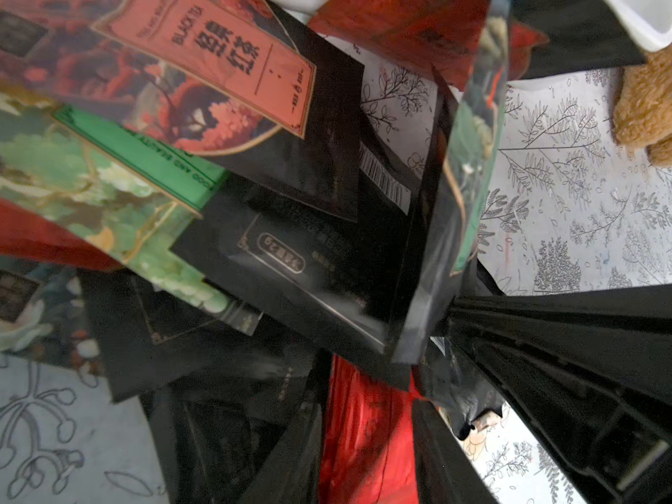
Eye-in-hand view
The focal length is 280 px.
> Which one's further back, the point at [608, 253] or the point at [547, 348]? Format: JSON
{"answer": "point at [608, 253]"}
> Which has the lower depth value, the point at [162, 250] or the point at [237, 43]? Format: JSON
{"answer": "point at [162, 250]"}
> Say the depth of the point at [527, 103]. In cm, please. Format: JSON
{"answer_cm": 18.3}
> Estimate depth: the point at [507, 185]. In cm, please. Format: JSON
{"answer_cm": 16.9}
